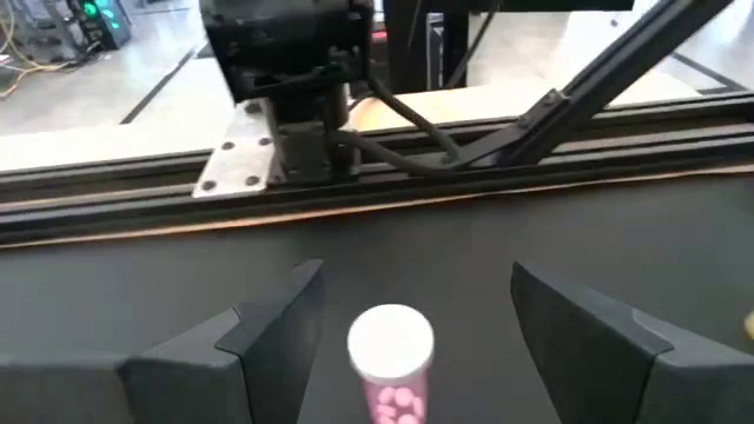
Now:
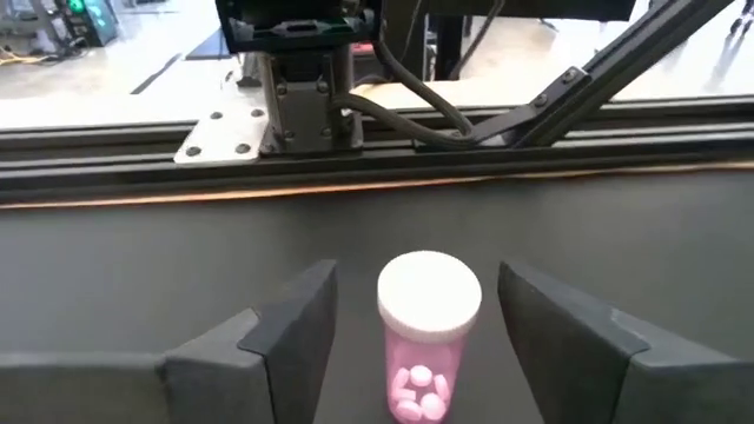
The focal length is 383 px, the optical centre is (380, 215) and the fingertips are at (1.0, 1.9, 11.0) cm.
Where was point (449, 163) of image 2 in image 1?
[442, 183]
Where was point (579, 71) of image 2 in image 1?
[558, 94]
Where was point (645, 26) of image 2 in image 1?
[630, 41]
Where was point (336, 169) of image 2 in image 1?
[337, 194]
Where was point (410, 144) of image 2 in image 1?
[404, 167]
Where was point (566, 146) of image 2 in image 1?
[553, 162]
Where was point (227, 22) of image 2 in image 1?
[228, 72]
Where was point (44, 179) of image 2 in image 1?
[71, 218]
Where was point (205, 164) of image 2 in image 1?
[219, 197]
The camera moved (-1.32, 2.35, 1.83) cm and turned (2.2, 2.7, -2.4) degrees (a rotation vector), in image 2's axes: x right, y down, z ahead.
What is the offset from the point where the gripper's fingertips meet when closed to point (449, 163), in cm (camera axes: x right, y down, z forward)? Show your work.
Same point in image 1: (442, 183)
Lens distortion: small
Corrected for the turn = (442, 183) rotated by (-2.2, -2.7, 2.4) degrees = (424, 200)
Parallax in y = 200 − 163 = 37 px
Pixels from centre = 200 − 215 = -15 px
Depth = (focal length × move down − pixels from centre × move ahead) ÷ parallax = (383 × 2.35 − (-15) × 1.83) ÷ 37 = (900.05 − (-27.45)) ÷ 37 = 927.5 ÷ 37 = 25.1 cm
Right of the camera = (x − centre x) × depth ÷ focal length = (449 − 380) × 25.1 ÷ 383 = 4.5 cm
Down from the camera = (y − centre y) × depth ÷ focal length = (163 − 215) × 25.1 ÷ 383 = -3.4 cm
Offset = (right, down, depth) − fingertips = (4.5, -3.4, 25.1) − (1.0, 1.9, 11.0) = (3.5, -5.3, 14.1) cm
Would closing now pinch that exact spot? no
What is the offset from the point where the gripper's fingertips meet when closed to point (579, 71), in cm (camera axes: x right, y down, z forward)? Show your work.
Same point in image 1: (558, 94)
Lens distortion: small
Corrected for the turn = (558, 94) rotated by (-2.2, -2.7, 2.4) degrees = (539, 119)
Parallax in y = 119 − 71 = 48 px
Pixels from centre = 119 − 215 = -96 px
Depth = (focal length × move down − pixels from centre × move ahead) ÷ parallax = (383 × 2.35 − (-96) × 1.83) ÷ 48 = (900.05 − (-175.68)) ÷ 48 = 1075.73 ÷ 48 = 22.4 cm
Right of the camera ≈ 11.7 cm
Down from the camera ≈ -8.6 cm
Offset = (right, down, depth) − fingertips = (11.7, -8.6, 22.4) − (1.0, 1.9, 11.0) = (10.7, -10.5, 11.4) cm
Would closing now pinch that exact spot? no
